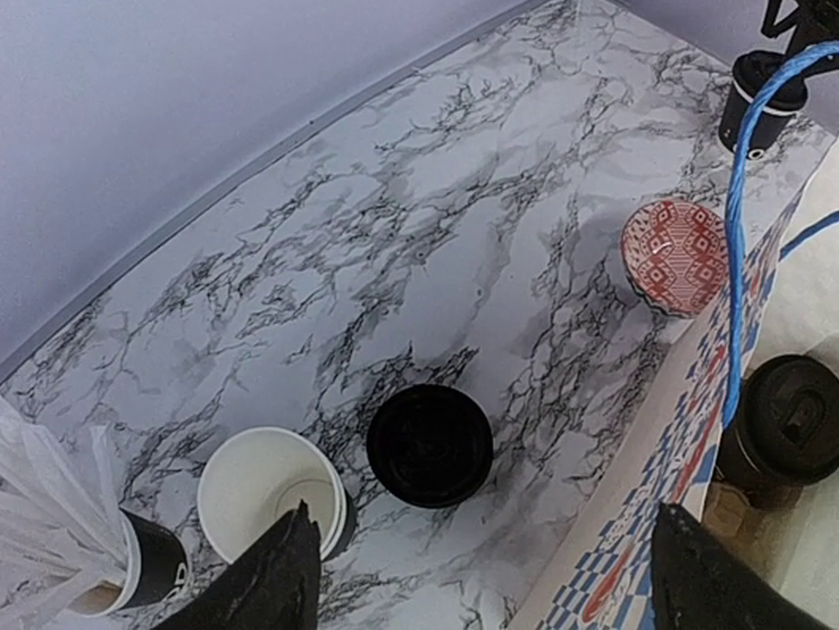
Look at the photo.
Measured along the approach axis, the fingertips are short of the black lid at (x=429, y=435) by 23 cm.
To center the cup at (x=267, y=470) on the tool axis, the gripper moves 15 cm to the left and 18 cm down.
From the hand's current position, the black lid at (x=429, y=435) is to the left.
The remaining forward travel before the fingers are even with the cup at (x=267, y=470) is 17 cm.
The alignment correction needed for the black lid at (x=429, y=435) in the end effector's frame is 4 cm to the left and 19 cm down.
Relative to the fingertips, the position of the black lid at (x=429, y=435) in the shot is higher.
